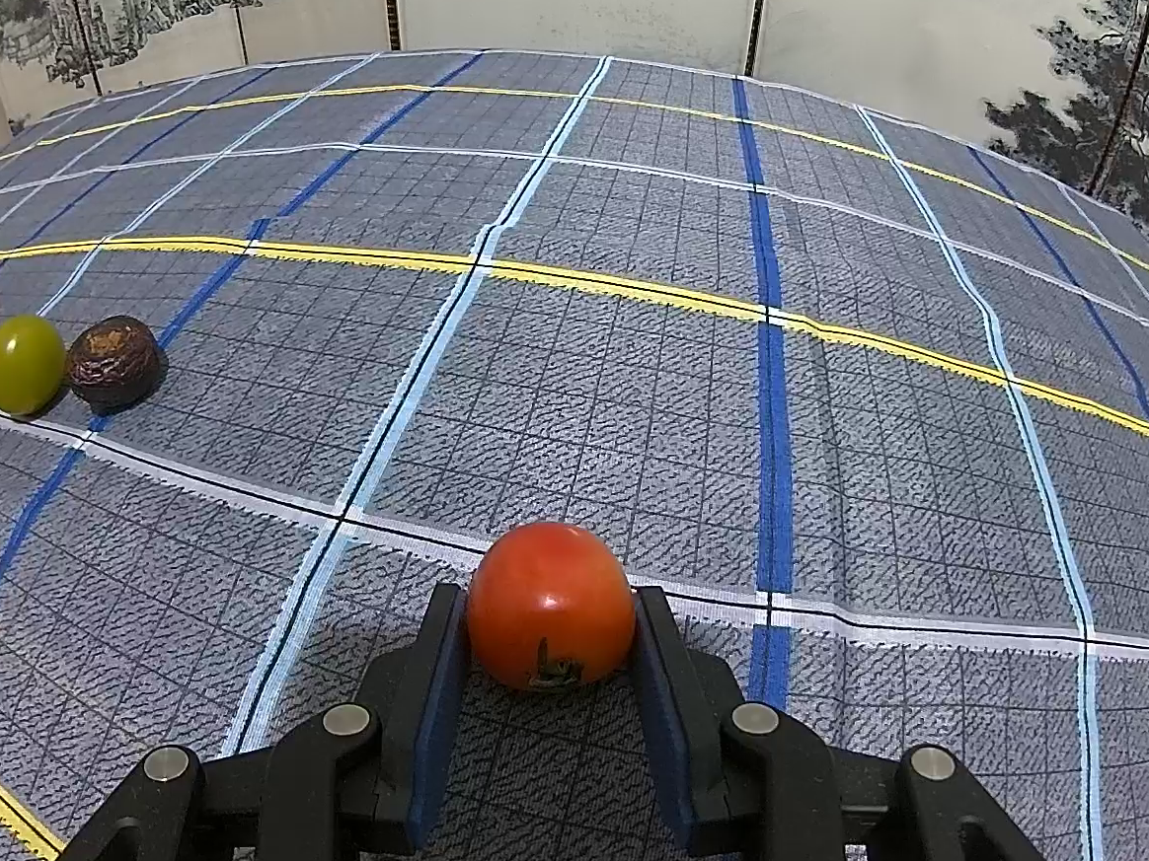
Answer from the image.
In this photo, the way the blue-grey plaid cloth near 646,391 must go, left or right, to reach the dark wrinkled fruit near 114,362 is left.
Moving the red tomato-like fruit near 551,606 over to the dark wrinkled fruit near 114,362 requires a horizontal shift in the frame to the left.
Carrying the green fruit near 22,362 to the red tomato-like fruit near 551,606 means a horizontal move to the right in the frame.
Looking at the image, the red tomato-like fruit near 551,606 is positioned relative to the blue-grey plaid cloth near 646,391 in this vertical direction: down.
The green fruit near 22,362 is the target; the vertical direction the red tomato-like fruit near 551,606 needs to travel in the image is up.
